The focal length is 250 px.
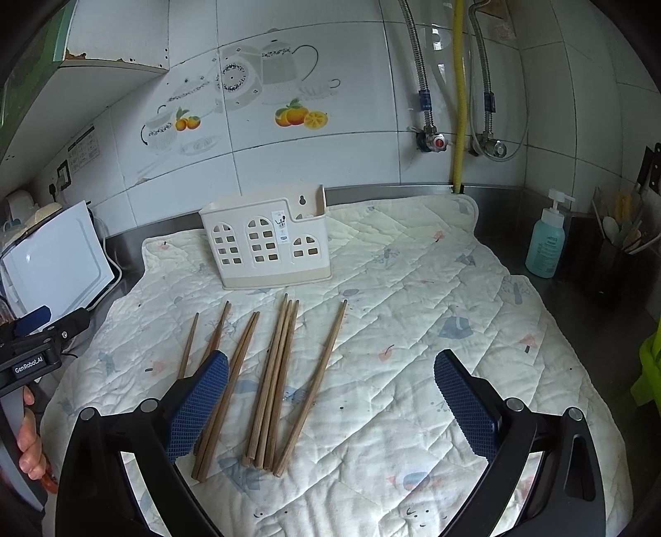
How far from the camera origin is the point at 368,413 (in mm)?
209

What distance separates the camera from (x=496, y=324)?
270mm

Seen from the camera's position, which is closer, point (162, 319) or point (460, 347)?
point (460, 347)

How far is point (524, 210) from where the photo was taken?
0.449 metres

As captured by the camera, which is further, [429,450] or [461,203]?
[461,203]

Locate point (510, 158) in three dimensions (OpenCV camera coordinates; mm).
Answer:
(370, -252, 378)

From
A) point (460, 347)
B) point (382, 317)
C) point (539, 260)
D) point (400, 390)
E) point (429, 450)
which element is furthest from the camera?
point (539, 260)

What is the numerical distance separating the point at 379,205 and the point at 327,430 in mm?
398

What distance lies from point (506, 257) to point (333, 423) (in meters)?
0.447

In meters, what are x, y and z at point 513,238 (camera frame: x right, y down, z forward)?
(0.439, -0.102, 0.486)

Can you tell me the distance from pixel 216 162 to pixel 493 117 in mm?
599

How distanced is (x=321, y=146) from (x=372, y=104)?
0.132 m

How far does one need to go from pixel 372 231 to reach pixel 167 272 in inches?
18.57

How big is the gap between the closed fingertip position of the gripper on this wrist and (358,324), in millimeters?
188

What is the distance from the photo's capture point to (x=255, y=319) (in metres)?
0.333

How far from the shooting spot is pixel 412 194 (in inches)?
18.21

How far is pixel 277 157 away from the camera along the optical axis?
45.4cm

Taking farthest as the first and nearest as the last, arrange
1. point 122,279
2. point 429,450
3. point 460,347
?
point 122,279
point 460,347
point 429,450

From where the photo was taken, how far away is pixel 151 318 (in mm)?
364

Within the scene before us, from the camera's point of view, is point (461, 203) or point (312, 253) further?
point (461, 203)

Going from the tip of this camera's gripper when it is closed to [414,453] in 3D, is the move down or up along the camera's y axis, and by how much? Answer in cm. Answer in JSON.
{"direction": "down", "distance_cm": 10.7}

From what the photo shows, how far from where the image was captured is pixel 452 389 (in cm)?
8.7

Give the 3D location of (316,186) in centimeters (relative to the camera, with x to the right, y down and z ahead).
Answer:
(-2.1, -14.9, 38.4)

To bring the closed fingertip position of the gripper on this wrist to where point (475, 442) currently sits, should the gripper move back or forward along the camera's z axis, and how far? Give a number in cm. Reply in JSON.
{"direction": "back", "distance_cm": 6.7}

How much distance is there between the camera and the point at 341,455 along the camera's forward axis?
178 millimetres

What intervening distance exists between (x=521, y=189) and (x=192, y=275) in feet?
2.486

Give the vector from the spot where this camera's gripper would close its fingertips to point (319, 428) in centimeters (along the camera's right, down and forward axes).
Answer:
(-1.1, 9.6, 7.2)
